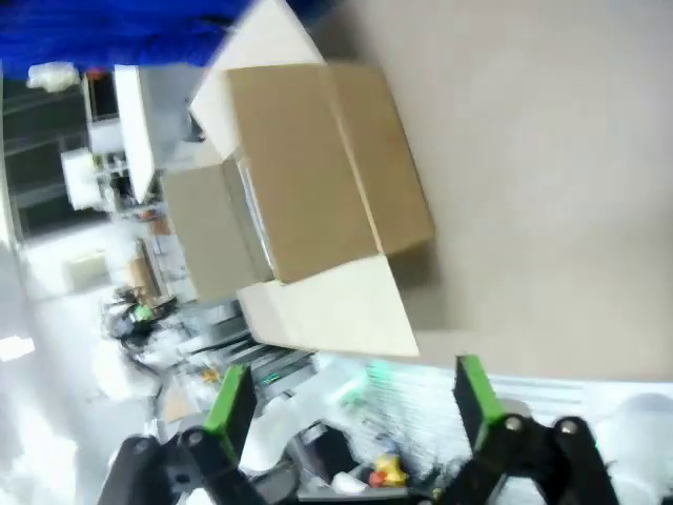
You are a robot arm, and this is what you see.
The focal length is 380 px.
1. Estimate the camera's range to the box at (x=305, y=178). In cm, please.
38.2
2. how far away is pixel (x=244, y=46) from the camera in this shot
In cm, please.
45.4
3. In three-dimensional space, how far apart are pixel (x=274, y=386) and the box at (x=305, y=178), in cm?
237.0
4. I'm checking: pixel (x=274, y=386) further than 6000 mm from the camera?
No.
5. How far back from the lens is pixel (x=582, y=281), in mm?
342
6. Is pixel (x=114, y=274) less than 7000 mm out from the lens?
Yes.
